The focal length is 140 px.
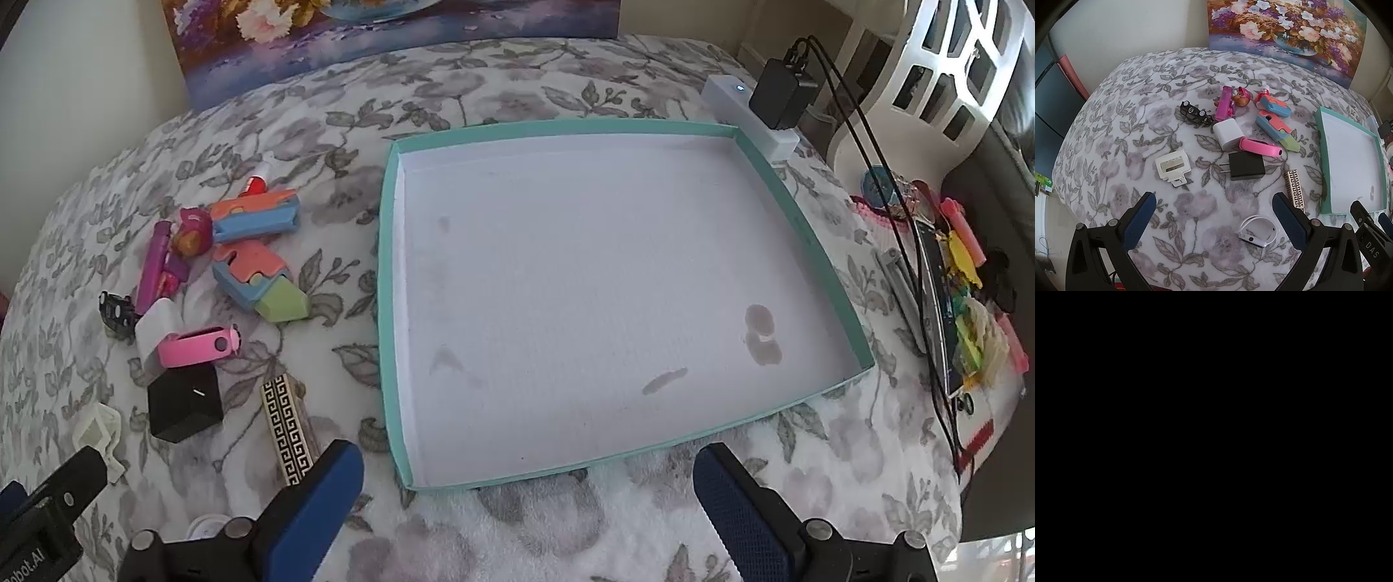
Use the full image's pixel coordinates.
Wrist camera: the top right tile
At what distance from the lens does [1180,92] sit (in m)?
0.306

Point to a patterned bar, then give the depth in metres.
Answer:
(1296, 190), 0.182 metres

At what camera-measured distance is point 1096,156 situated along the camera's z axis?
10.00 inches

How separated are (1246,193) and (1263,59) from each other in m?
0.428

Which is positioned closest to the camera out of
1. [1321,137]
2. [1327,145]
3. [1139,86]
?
[1327,145]

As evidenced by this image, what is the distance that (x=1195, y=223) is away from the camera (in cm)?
18.9

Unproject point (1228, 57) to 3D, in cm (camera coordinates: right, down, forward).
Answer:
(5.1, -32.2, 37.5)

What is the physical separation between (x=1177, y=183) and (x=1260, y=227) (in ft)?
0.484

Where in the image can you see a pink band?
(1261, 149)

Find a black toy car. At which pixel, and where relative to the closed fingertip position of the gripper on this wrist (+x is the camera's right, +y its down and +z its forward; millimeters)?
[1195,113], offset (-32, -108, 110)

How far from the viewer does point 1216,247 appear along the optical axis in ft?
0.561

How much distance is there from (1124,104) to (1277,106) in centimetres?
39.4

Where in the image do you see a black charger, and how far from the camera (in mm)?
[1246, 165], 195 mm

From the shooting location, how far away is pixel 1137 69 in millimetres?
411

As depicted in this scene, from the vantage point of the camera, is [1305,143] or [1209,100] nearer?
[1305,143]

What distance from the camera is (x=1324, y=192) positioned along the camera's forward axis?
17.5 cm

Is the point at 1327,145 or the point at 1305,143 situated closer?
the point at 1327,145

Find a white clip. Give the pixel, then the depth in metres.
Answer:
(1172,168), 0.207 metres

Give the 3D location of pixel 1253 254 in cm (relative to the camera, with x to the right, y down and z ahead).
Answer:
(6.0, 15.2, 16.1)

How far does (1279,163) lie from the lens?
21.9cm

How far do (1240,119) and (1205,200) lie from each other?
165mm

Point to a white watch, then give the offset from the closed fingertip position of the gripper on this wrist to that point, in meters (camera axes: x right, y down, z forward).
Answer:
(1257, 231), offset (0.068, 0.083, 0.046)

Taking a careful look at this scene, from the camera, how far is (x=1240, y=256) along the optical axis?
0.529 feet
